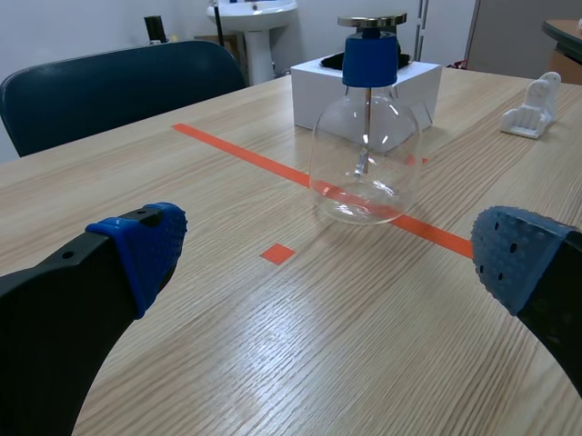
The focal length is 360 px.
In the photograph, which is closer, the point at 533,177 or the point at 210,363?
the point at 210,363

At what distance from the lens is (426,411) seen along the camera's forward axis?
175 mm

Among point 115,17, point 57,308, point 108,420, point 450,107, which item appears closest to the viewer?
point 57,308

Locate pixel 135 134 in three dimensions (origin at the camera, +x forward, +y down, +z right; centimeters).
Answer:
(50.2, -12.7, -22.3)

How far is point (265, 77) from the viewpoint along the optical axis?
8.616ft

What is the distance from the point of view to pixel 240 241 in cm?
29.3

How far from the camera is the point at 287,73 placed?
269.8 cm

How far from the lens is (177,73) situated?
2.245 feet

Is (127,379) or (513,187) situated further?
(513,187)

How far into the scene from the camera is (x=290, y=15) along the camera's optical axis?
2.456 meters

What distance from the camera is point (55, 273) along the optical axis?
64 mm

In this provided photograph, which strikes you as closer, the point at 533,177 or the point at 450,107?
the point at 533,177

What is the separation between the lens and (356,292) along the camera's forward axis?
241mm

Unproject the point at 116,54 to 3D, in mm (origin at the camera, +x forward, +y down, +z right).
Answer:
(624, -301, -312)

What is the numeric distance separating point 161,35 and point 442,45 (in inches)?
59.85

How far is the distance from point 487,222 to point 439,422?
12.2 centimetres

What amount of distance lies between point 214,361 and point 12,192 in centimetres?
33.0

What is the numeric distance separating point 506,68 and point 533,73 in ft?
0.408

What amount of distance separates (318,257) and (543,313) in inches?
7.65

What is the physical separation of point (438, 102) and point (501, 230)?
54.0 cm

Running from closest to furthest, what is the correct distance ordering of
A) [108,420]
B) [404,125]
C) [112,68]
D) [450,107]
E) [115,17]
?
[108,420] → [404,125] → [450,107] → [112,68] → [115,17]

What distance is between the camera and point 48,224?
0.324m

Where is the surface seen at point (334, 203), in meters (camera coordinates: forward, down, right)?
(0.295, -0.018, 0.033)
